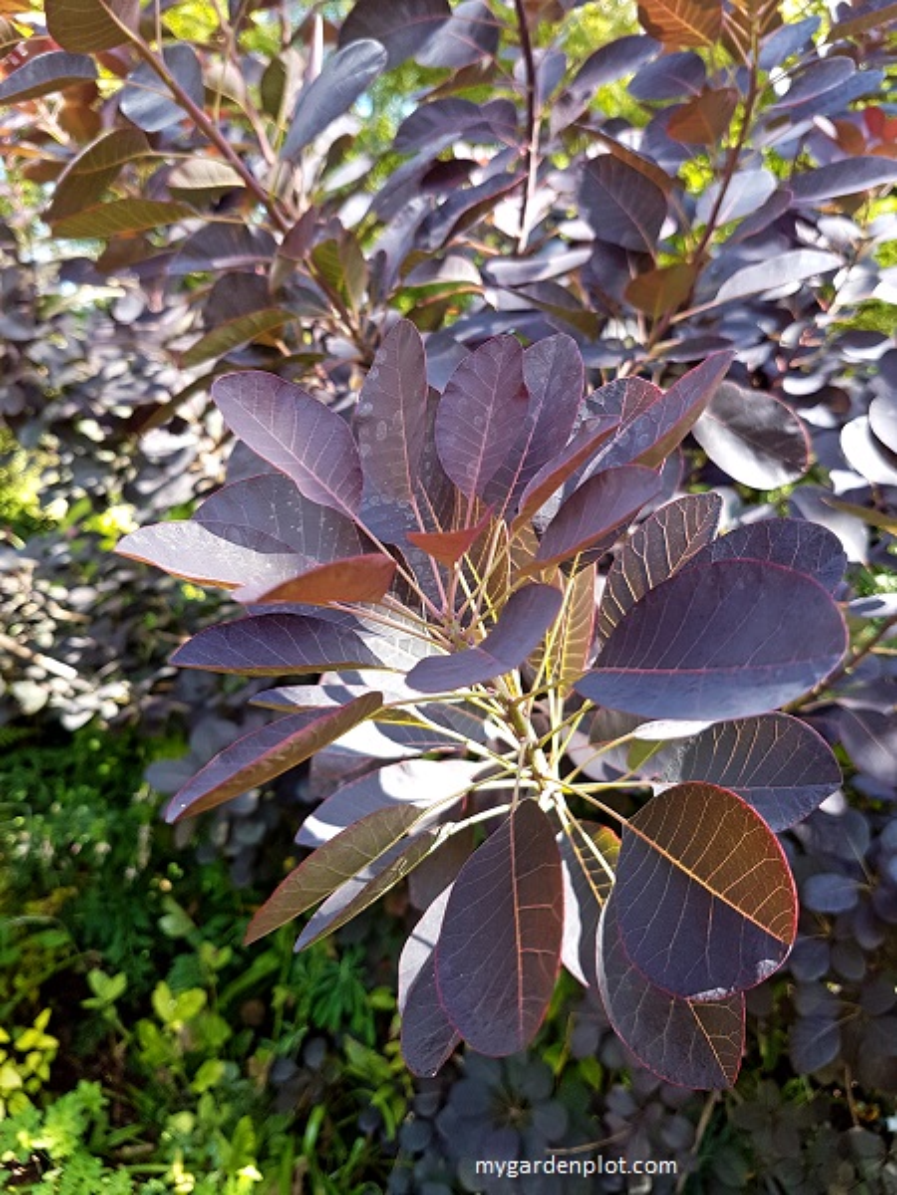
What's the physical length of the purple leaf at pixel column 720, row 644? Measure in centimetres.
6.7 centimetres or so.

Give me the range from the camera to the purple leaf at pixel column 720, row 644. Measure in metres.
It's 0.315 metres away.

